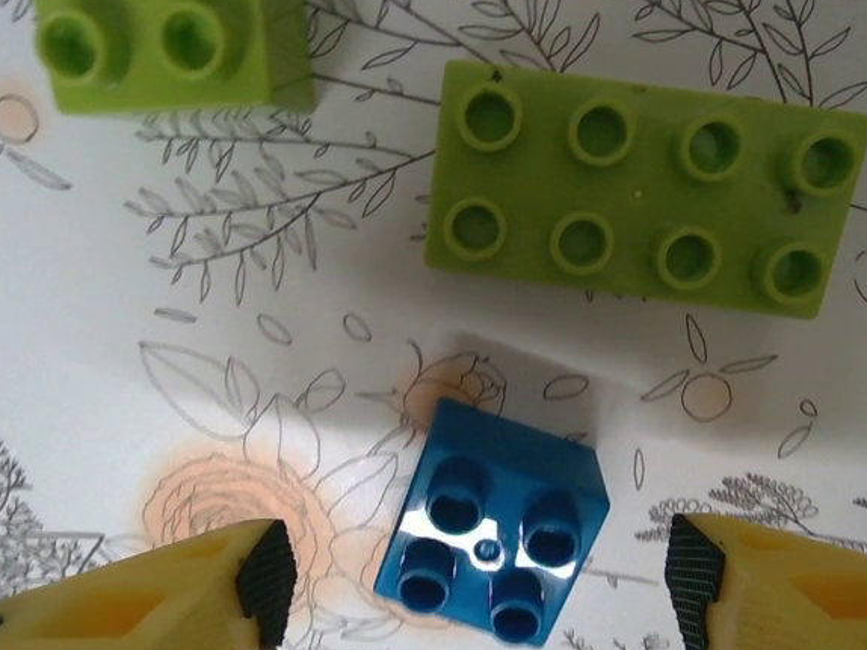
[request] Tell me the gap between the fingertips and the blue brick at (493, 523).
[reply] 4 mm
